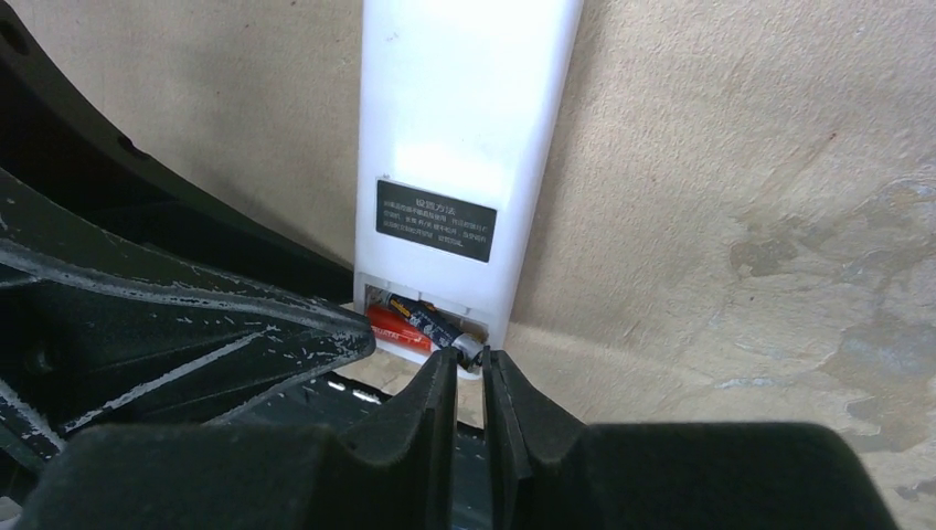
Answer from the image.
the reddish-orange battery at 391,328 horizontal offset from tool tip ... 2.8 cm to the left
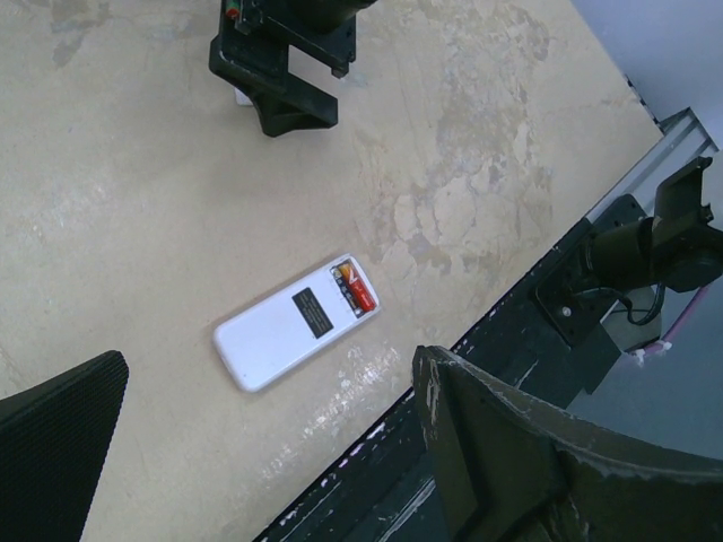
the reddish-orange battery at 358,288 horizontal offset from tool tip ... 5.5 cm to the right
